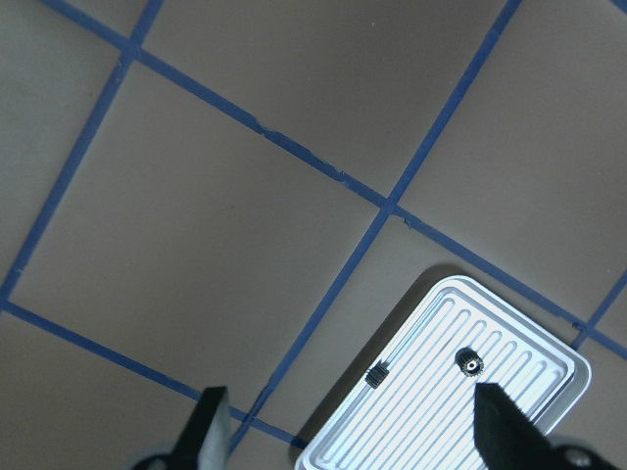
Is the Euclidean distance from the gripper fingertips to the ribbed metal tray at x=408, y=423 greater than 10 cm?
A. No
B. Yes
B.

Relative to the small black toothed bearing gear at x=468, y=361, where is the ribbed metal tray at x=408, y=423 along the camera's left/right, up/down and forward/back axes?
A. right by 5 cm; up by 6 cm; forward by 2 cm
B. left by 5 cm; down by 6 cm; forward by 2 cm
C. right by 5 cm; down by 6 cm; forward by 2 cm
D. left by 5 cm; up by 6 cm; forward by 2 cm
B.

